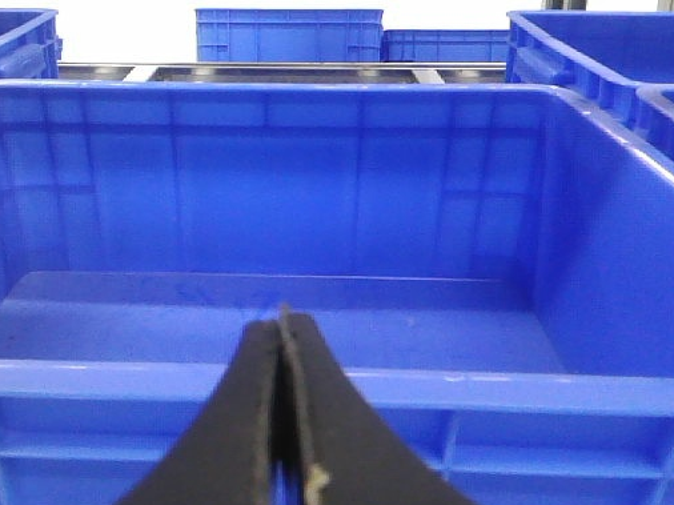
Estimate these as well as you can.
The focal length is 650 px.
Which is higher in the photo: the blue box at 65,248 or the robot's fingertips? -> The blue box at 65,248
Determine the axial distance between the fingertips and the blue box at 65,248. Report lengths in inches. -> Around 14.9 inches
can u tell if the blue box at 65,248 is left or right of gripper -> Left
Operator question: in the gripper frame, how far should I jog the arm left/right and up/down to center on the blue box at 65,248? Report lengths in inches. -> 6.6 inches to the left; 6.3 inches down
